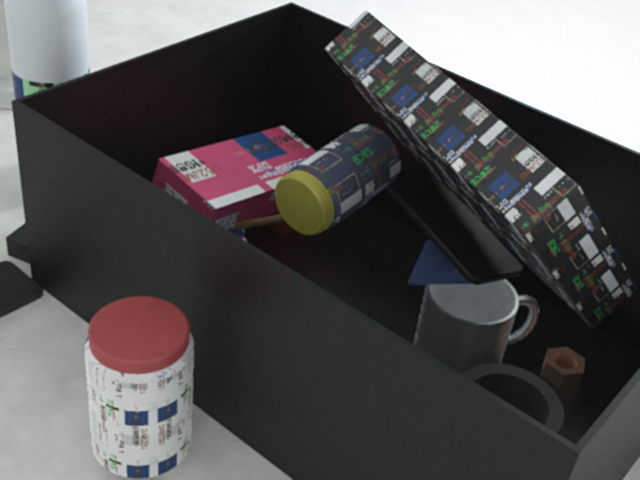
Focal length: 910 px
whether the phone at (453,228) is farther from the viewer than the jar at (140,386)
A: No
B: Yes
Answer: B: Yes
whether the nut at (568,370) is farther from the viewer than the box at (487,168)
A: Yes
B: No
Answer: A: Yes
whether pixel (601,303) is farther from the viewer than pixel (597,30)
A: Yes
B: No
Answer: B: No
